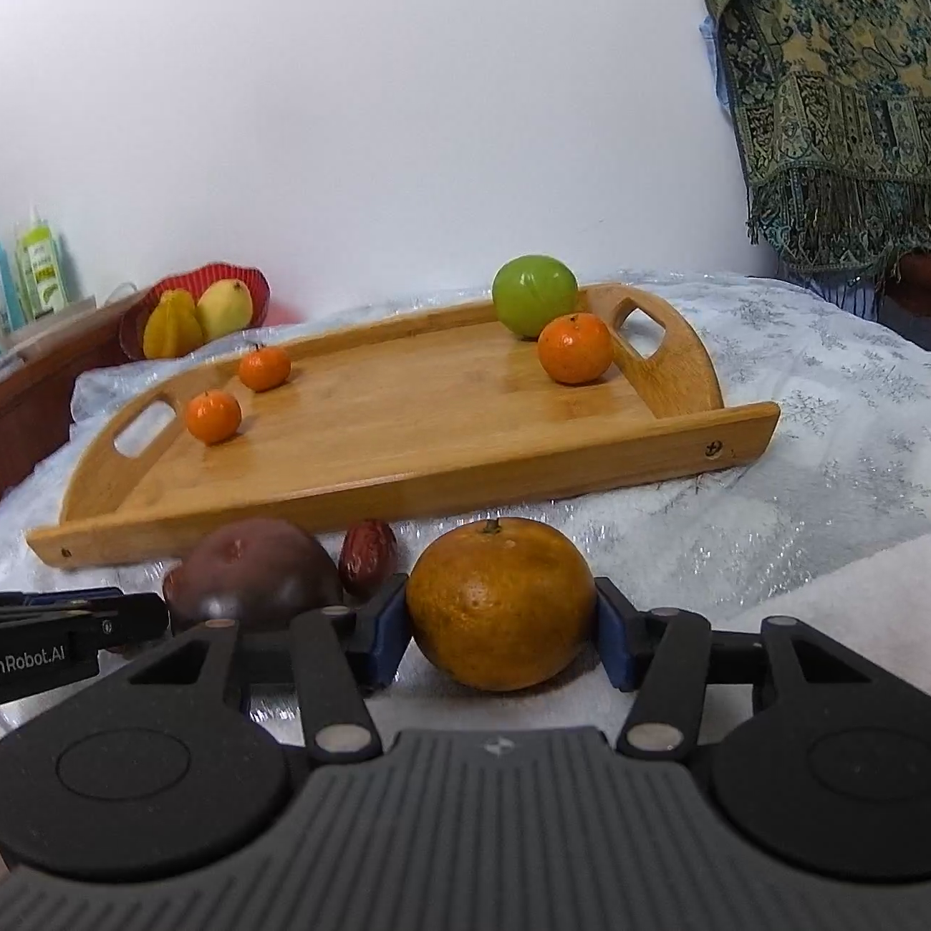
If a tape measure were stretched from the dark purple fruit @ (254, 573) to the green apple, which way would it unroll in the image, right or left?

right

Reading across the image the way English is read, which one comes earlier, the green apple or the dark purple fruit @ (254, 573)?

the dark purple fruit

Hit the white towel @ (902, 566) sideways toward the farthest side edge of the frame. Which way is that, left or right?

left

If this image were displayed normally, would the part of the white towel @ (902, 566) show up on the right or left half?

right

In a depth image where larger numbers mean farther from the camera, which would have the smaller value, the large orange @ (501, 602) or the green apple?

the large orange

